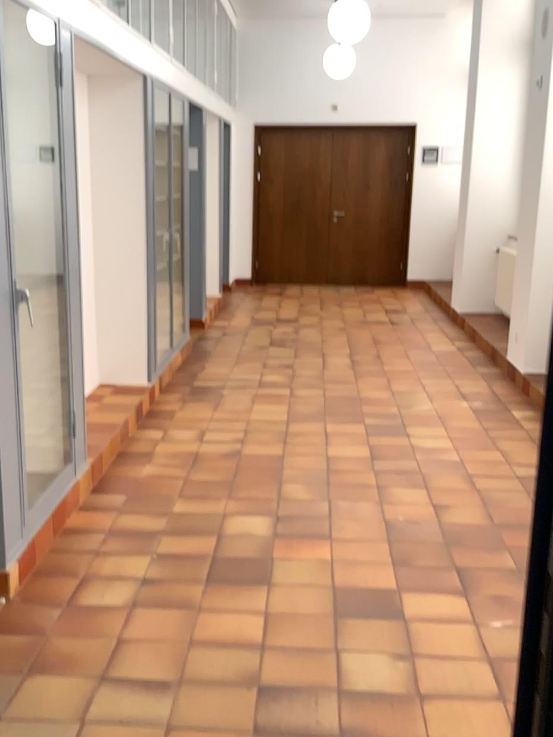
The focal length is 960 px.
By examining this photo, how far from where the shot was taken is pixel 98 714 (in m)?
2.75

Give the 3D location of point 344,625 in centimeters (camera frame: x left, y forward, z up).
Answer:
(-24, 337, -91)

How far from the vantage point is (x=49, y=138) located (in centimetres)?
435

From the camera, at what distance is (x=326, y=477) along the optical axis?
4.99 meters

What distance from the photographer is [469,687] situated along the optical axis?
2.98m

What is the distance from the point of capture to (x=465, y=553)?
13.4 ft

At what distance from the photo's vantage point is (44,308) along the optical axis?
4.38 meters

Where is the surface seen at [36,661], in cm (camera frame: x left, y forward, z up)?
(78, 303, -95)

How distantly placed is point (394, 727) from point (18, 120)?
2813 mm

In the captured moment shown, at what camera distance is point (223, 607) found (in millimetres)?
3478

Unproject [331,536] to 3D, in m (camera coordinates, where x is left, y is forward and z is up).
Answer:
(-0.24, 4.22, -0.74)

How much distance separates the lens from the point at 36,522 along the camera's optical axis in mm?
4193

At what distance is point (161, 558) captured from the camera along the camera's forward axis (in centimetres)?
391
